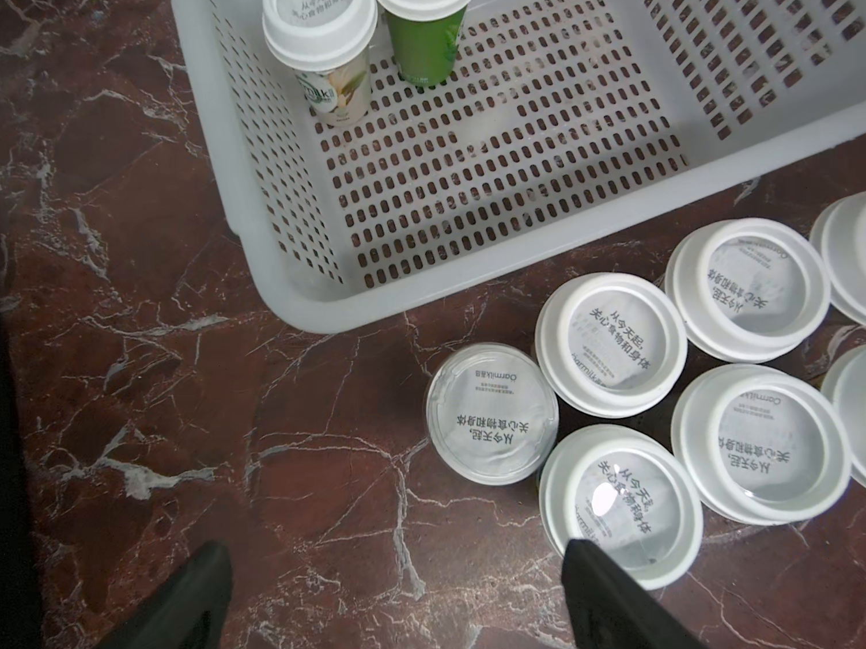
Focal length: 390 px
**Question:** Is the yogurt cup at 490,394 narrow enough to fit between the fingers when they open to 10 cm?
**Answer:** yep

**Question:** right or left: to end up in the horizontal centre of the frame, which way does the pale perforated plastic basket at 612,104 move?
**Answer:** left

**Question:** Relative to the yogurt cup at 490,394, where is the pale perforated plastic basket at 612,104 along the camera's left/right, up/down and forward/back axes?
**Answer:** 11.4 cm right, 19.7 cm up, 8.0 cm forward

